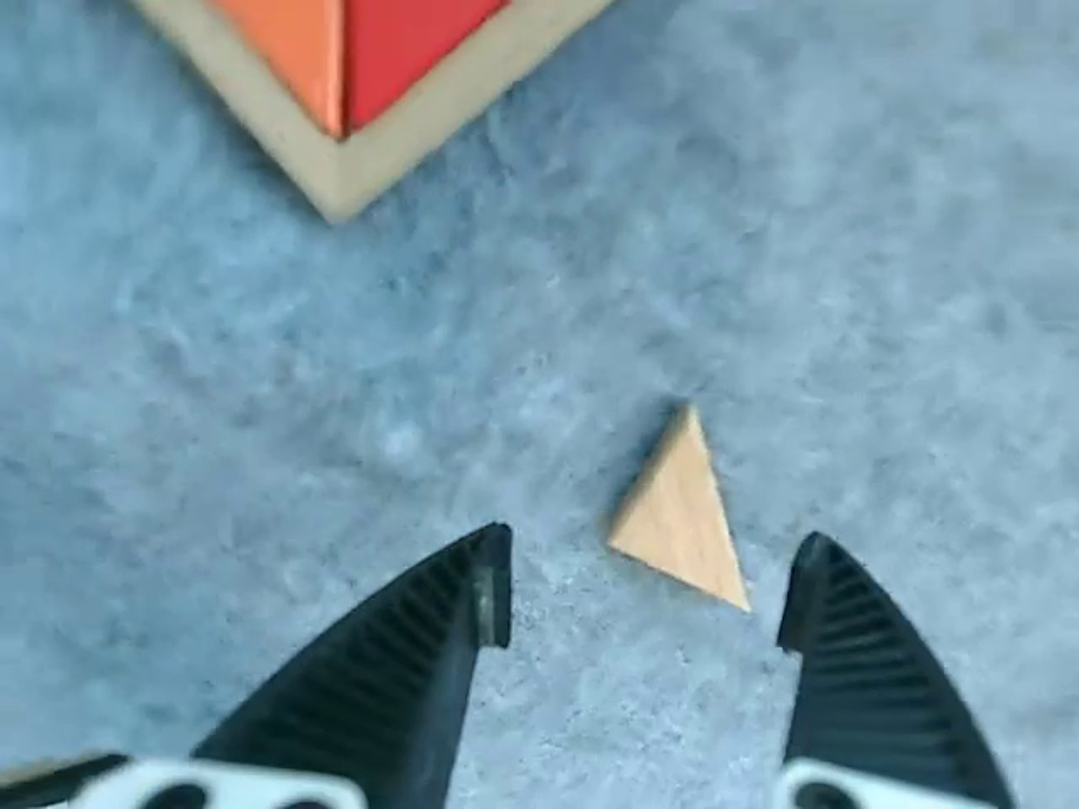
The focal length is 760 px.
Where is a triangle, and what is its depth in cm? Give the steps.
Pixel: (683, 514)
Edges: (609, 536), (721, 507)
Span in pixels = sqrt((721 - 609)^2 + (536 - 507)^2) = 116 px
True span: about 2.3 cm
Depth = focal length * true span / span in pixels = 760 * 2.3 / 116 = 15.1 cm
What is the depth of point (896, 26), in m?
0.14
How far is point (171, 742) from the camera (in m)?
0.17
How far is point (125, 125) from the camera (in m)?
0.13
